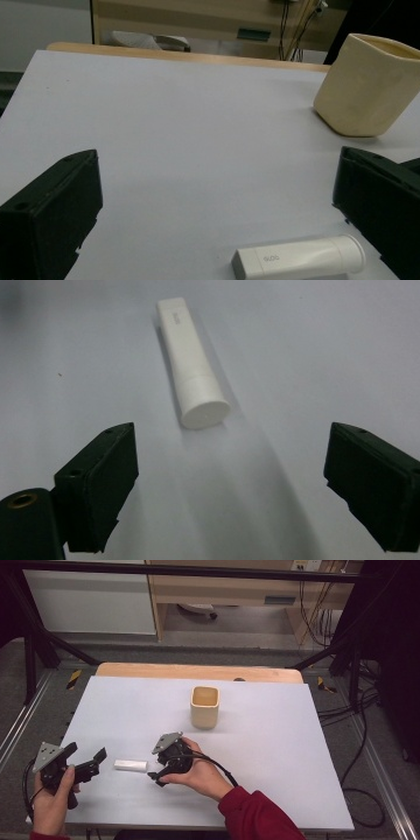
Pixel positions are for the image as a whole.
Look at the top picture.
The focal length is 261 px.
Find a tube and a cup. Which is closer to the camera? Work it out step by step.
Tube: at (298, 261), depth ≈ 17.0 cm
Cup: at (374, 84), depth ≈ 29.0 cm
Comparison: 17.0 < 29.0
Closer: tube
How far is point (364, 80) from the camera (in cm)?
29.6
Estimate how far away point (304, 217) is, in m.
0.226
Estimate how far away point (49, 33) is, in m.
1.230
